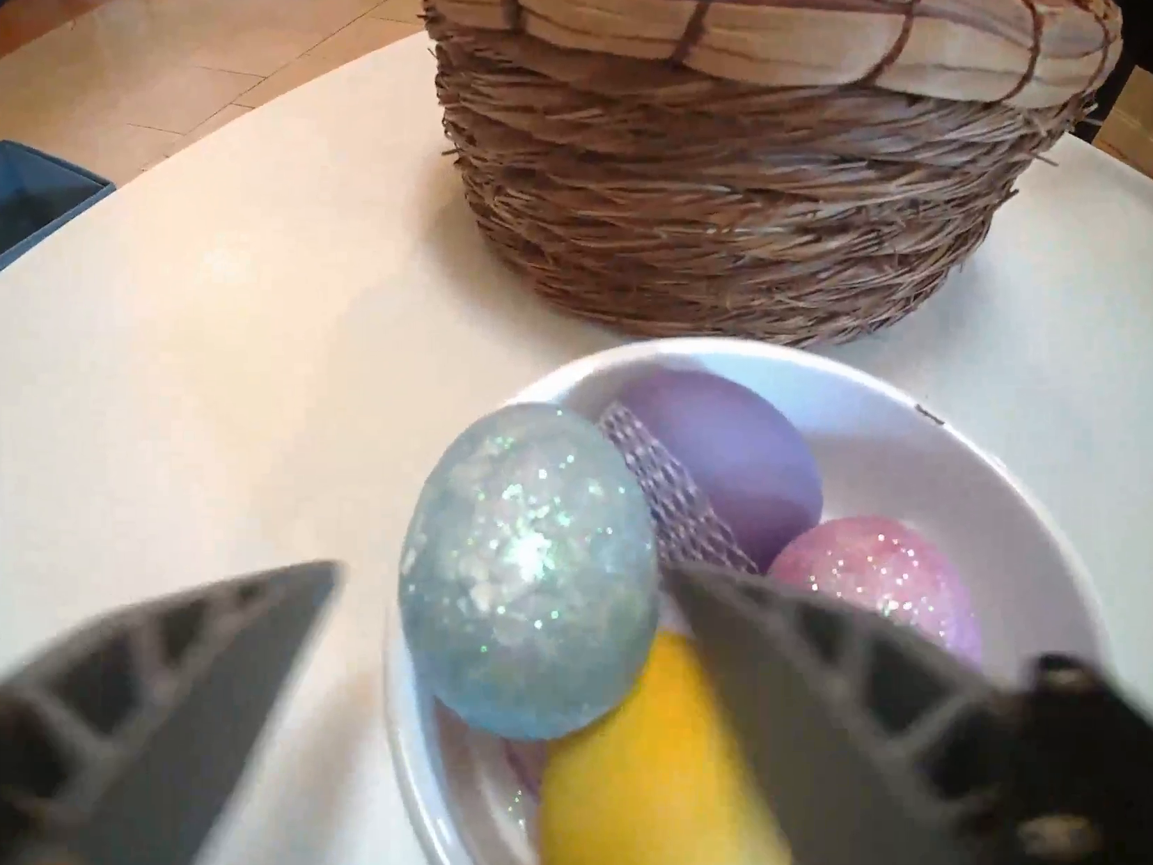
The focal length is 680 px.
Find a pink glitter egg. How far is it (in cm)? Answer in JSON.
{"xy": [876, 581], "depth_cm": 11.2}
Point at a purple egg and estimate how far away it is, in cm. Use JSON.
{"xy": [730, 456], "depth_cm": 13.7}
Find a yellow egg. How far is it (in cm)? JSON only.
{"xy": [654, 833], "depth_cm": 9.2}
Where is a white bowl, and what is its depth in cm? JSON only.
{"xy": [1048, 540], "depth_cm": 12.7}
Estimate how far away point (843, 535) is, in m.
0.120
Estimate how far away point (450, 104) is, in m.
0.214
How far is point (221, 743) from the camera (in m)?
0.083
